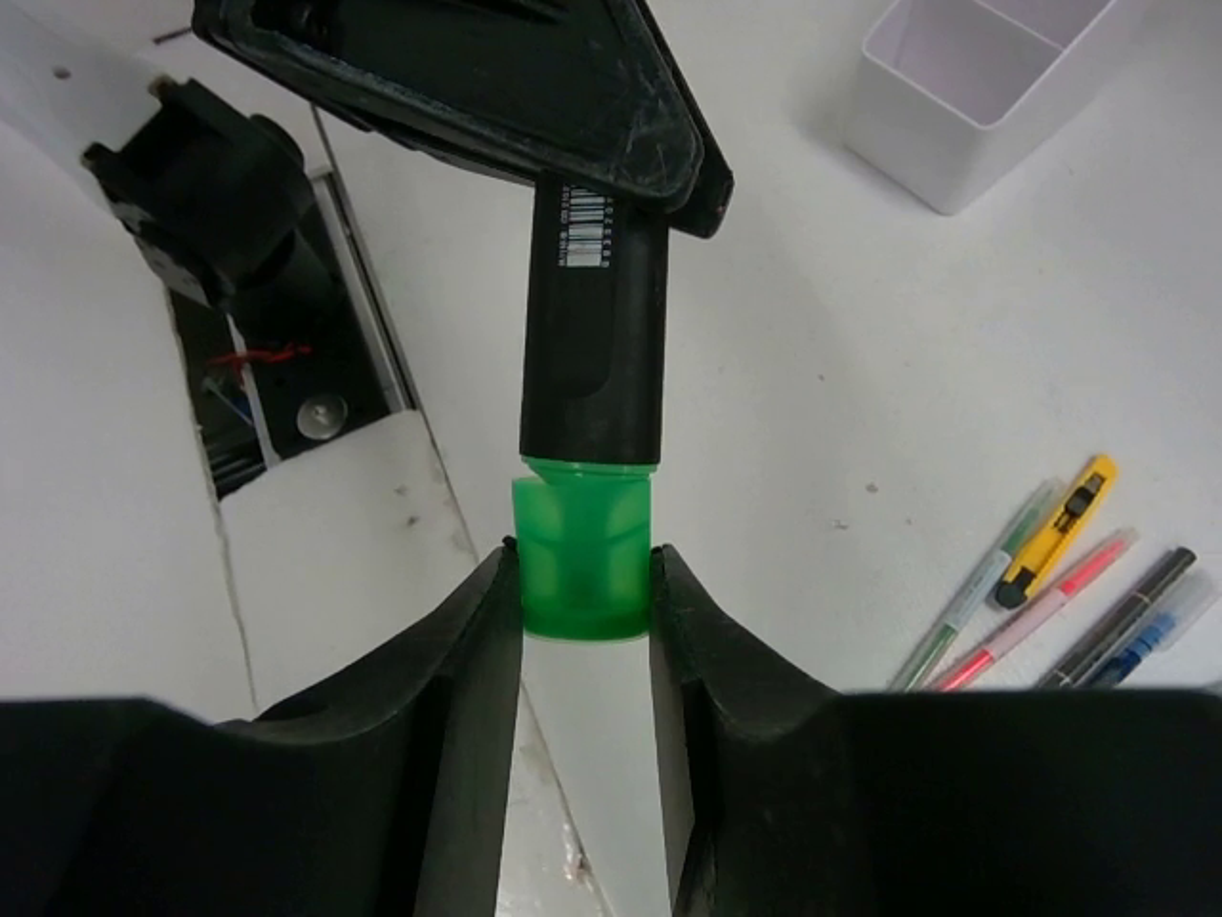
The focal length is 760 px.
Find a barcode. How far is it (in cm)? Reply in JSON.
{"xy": [587, 214], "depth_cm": 13.4}
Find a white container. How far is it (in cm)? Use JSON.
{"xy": [965, 81], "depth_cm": 43.4}
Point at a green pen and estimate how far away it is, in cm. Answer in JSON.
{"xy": [969, 597], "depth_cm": 36.5}
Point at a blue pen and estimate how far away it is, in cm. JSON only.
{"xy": [1194, 593], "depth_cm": 36.0}
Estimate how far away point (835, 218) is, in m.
0.467
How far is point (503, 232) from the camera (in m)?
0.489
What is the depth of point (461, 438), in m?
0.435
